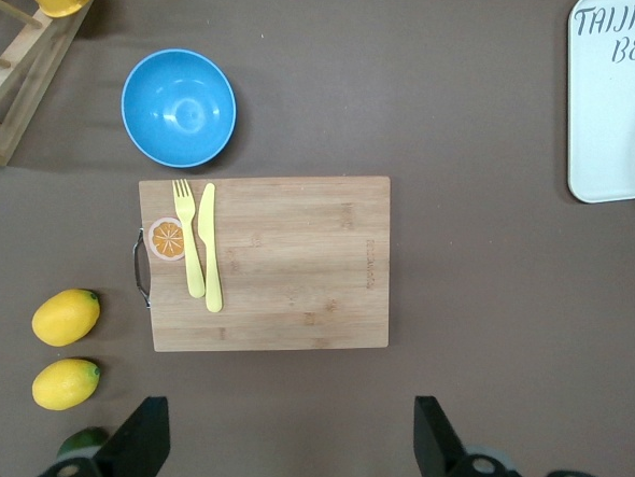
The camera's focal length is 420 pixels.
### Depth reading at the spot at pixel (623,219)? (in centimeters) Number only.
57.2

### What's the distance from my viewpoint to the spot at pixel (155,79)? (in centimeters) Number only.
50.5

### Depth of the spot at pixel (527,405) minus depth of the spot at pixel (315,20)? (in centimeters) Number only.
8.2

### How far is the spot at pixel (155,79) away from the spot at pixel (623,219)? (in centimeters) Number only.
64.5

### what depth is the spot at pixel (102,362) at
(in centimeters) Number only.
59.2

